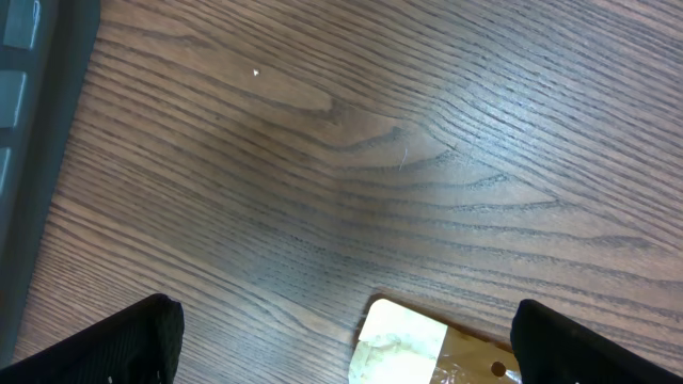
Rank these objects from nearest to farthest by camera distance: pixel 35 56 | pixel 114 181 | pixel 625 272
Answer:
1. pixel 35 56
2. pixel 625 272
3. pixel 114 181

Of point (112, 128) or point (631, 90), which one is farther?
point (112, 128)

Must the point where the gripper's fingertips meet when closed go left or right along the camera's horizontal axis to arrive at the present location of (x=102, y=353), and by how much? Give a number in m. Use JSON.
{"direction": "left", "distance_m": 0.047}

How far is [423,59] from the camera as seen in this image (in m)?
0.176

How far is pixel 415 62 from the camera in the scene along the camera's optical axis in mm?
177

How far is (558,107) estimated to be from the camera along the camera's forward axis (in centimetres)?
17.4

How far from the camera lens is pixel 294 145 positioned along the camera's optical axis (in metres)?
0.193

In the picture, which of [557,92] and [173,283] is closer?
[557,92]

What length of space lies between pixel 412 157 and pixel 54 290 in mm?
250

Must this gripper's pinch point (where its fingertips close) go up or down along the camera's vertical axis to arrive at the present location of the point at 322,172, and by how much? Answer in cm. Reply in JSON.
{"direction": "up", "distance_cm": 4.5}

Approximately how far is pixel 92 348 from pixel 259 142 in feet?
0.463

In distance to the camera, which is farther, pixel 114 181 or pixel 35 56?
pixel 114 181

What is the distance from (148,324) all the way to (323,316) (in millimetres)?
141

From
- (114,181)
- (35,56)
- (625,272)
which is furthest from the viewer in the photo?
(114,181)

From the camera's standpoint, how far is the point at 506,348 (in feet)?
0.672

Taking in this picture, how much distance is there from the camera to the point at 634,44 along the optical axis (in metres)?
0.165

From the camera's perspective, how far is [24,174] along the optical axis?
0.638 feet

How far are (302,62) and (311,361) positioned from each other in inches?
7.11

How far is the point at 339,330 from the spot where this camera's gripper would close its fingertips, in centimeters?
12.9

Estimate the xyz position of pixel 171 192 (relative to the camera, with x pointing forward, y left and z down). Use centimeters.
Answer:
(20.6, 10.3, 0.0)

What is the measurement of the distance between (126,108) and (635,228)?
28.9 centimetres

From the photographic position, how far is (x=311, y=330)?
0.216 m

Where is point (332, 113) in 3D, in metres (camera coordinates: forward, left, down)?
(0.187, 0.006, -0.043)

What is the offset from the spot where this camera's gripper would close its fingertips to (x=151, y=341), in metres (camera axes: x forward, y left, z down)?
(-0.011, 0.046, 0.003)

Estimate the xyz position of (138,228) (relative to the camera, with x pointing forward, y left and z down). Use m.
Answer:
(0.214, 0.127, 0.022)

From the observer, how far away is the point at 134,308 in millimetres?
81

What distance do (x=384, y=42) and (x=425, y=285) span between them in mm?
136
